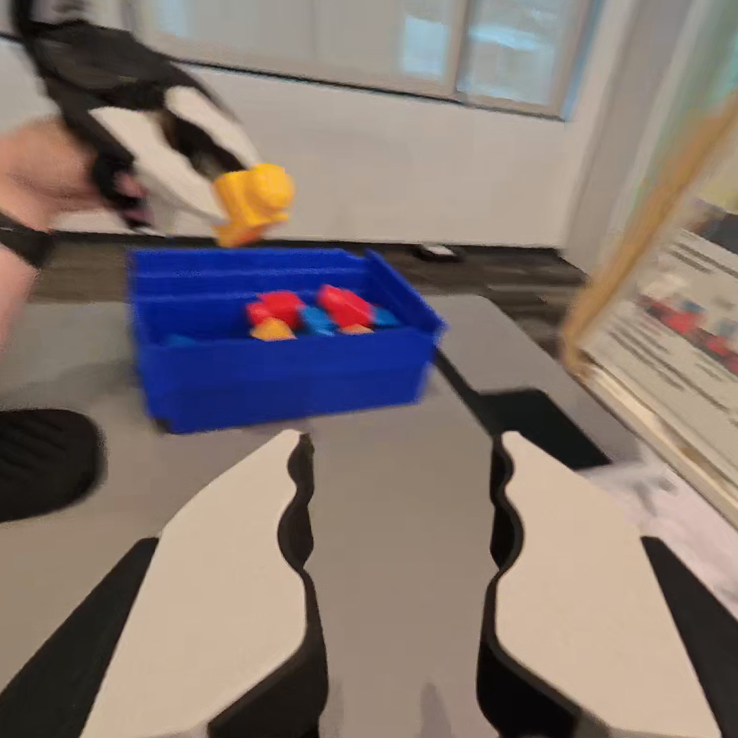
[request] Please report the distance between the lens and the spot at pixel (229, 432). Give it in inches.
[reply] Approximately 20.8 in
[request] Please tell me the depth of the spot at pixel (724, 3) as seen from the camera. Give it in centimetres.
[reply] Approximately 291.8 cm
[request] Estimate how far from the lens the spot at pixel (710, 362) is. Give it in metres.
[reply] Approximately 0.353 m
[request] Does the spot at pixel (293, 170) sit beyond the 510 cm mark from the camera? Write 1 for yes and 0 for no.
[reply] 0
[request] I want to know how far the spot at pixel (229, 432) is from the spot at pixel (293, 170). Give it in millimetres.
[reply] Approximately 2623 mm
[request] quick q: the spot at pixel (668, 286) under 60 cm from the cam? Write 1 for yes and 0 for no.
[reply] 1
